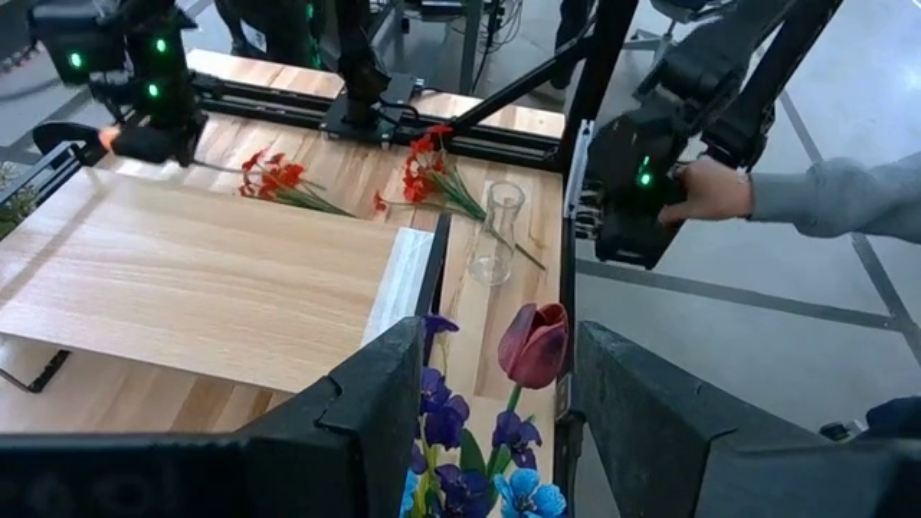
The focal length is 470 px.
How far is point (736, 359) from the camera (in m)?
1.63
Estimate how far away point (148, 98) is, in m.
0.56
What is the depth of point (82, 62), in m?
0.50
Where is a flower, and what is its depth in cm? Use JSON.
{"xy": [541, 498], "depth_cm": 21.0}
